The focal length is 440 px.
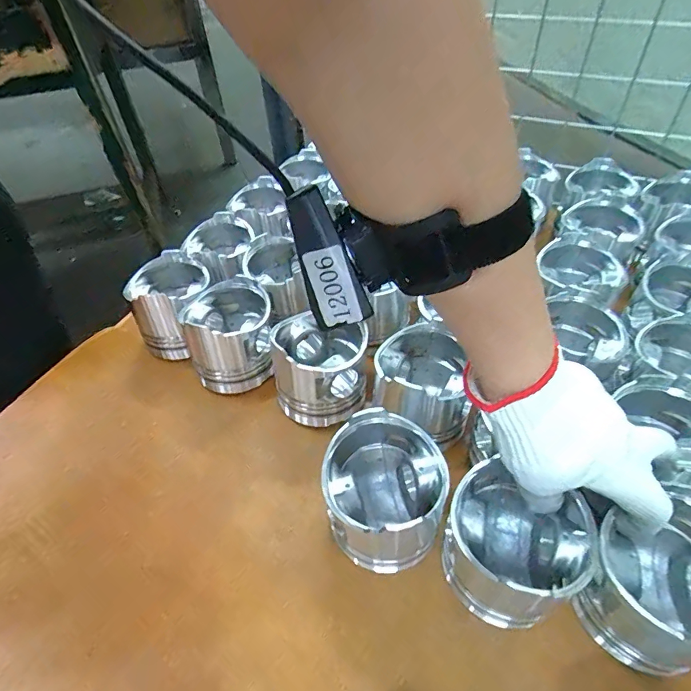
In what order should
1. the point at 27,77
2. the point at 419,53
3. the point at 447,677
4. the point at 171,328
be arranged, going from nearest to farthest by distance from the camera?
the point at 419,53 → the point at 447,677 → the point at 171,328 → the point at 27,77

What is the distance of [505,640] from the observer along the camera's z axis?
0.30 m

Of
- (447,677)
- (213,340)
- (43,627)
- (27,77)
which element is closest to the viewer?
(447,677)

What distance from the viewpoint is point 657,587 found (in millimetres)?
302

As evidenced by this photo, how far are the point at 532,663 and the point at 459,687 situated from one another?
5.3 cm

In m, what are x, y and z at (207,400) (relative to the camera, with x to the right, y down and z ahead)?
(-0.141, 0.056, 0.451)

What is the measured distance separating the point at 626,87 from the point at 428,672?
0.60 m

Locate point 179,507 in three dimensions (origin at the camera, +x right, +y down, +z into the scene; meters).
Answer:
(-0.142, 0.139, 0.377)

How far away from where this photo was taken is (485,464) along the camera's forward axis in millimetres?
308

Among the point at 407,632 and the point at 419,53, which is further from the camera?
the point at 407,632

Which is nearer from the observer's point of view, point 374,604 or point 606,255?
point 374,604

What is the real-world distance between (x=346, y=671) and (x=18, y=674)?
0.759ft

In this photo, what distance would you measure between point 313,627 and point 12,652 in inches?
8.56

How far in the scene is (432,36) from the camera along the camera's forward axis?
154mm

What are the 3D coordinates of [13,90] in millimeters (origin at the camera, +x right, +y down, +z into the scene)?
(-517, -396, 685)

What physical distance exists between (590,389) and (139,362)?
0.45 meters

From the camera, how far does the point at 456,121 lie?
0.17m

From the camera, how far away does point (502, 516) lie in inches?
13.09

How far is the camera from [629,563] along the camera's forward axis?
272 millimetres

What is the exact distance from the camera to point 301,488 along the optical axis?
380 millimetres

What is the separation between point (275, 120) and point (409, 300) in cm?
47.3

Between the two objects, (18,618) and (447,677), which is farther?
(18,618)

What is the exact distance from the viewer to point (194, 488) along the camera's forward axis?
1.275 feet
